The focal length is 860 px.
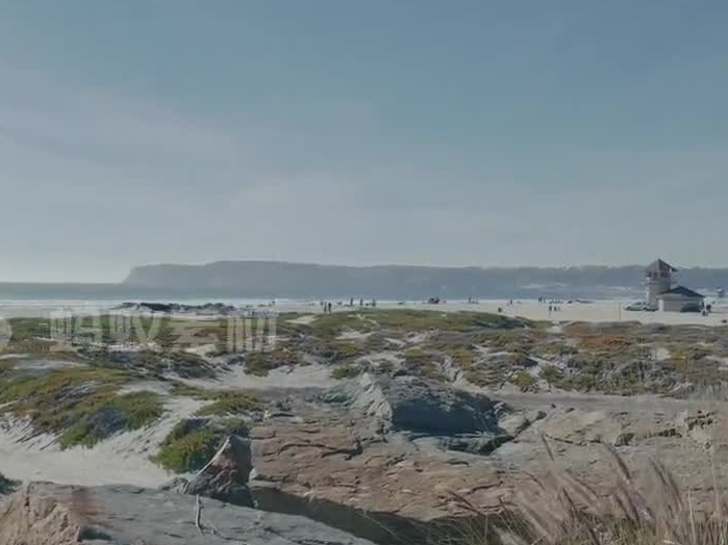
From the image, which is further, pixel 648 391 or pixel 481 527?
pixel 648 391

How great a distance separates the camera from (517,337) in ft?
156

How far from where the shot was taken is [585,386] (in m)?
31.9

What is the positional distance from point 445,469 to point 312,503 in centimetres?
76

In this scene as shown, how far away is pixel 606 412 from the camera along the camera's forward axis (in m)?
6.73

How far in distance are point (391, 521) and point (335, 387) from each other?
446 cm

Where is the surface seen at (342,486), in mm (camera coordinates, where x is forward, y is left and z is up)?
(4781, 124, -1204)

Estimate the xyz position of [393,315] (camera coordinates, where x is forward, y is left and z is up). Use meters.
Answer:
(69.85, -2.35, -3.56)

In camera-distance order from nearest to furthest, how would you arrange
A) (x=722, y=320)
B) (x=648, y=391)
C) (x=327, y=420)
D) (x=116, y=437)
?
(x=327, y=420)
(x=116, y=437)
(x=648, y=391)
(x=722, y=320)

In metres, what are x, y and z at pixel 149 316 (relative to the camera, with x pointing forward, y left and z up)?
(65.78, 16.52, -3.44)

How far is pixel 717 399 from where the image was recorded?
8.59 meters

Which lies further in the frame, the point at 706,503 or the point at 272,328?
the point at 272,328

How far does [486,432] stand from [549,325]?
198 ft

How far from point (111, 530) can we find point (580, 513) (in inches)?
71.4

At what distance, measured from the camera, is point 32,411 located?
73.4ft

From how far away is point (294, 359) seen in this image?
124ft

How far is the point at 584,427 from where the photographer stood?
6359 mm

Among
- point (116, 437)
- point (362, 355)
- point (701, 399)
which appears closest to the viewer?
point (701, 399)

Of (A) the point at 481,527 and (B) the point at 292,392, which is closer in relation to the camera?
(A) the point at 481,527

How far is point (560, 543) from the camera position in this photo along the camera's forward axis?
3391mm

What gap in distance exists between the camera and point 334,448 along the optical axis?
5.37 m

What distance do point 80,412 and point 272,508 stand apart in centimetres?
1786

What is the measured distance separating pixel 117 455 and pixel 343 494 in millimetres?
14793
